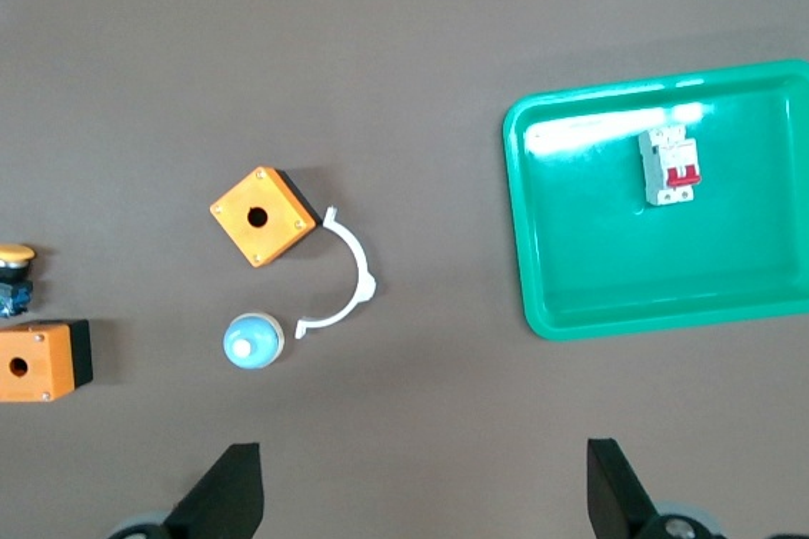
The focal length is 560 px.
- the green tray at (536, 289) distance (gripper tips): 44 centimetres
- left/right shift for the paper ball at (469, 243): paper ball not found
